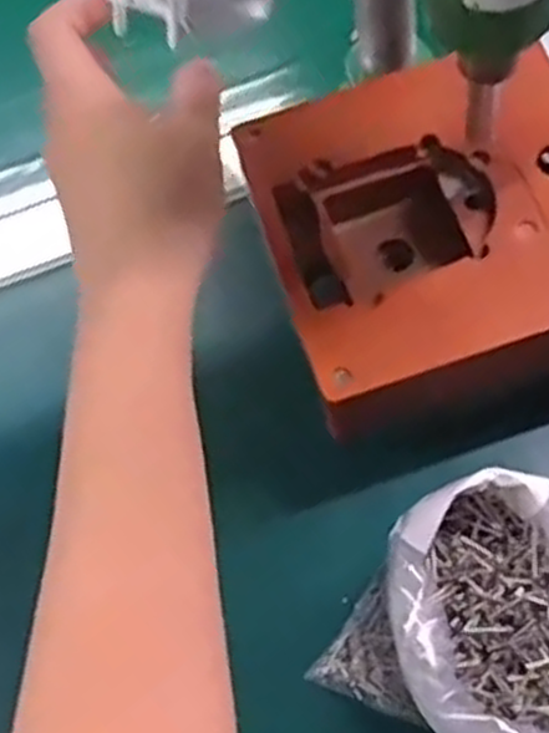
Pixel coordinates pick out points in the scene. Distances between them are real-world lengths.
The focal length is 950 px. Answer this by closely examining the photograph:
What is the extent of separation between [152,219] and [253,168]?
0.122m

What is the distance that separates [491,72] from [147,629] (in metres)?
0.227

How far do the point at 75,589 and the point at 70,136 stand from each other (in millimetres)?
159

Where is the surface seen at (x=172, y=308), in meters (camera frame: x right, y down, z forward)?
(-0.035, -0.020, 0.335)

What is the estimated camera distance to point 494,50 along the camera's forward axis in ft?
1.084

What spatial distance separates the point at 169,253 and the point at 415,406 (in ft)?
0.520

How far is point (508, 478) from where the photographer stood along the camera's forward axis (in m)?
0.360

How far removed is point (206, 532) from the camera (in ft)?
1.070

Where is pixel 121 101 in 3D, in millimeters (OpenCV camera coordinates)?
(-53, -92, 347)

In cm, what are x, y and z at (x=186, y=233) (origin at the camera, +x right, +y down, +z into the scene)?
(-3.0, -4.5, 33.7)

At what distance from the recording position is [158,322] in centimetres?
33.3

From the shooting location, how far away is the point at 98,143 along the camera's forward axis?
1.118 ft

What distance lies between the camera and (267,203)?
0.435 metres

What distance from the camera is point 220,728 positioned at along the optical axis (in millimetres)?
301

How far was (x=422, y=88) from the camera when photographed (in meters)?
0.438

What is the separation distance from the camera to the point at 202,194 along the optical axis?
1.112 feet

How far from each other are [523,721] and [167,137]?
0.247 meters
